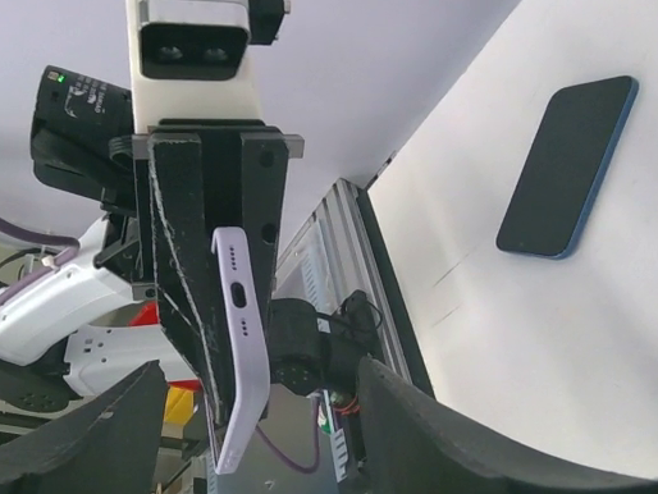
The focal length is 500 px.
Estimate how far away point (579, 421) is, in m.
0.34
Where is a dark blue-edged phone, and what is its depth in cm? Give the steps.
Pixel: (585, 117)
Edges: (531, 254), (599, 80)
Span in pixels = sqrt((599 - 531)**2 + (254 - 80)**2) = 187 px
True span ~ 14.4 cm
Distance = focal length * true span / span in pixels = 500 * 14.4 / 187 = 38.5 cm
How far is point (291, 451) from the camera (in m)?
0.67
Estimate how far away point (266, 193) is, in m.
0.22
